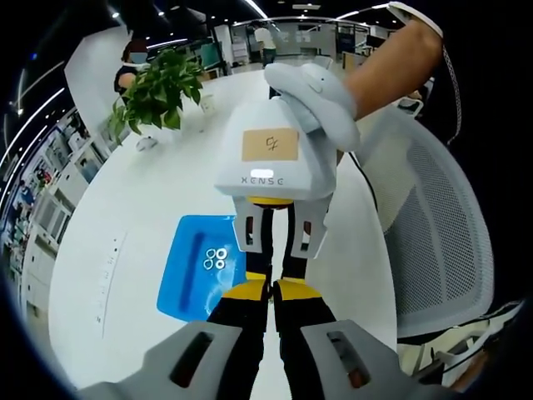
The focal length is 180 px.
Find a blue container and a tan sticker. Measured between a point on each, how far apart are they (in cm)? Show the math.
Blue container: at (191, 289), depth ≈ 24.4 cm
Tan sticker: at (263, 145), depth ≈ 7.6 cm
Difference in the image plane ≈ 21.3 cm
Depth difference = 24.4 − 7.6 = 16.8 cm
Total distance = √(difference in the image plane² + depth difference²) = √(21.3² + 16.8²) = 27.1 cm
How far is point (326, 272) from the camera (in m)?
0.24
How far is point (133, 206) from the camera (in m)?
0.39
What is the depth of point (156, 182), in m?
0.43
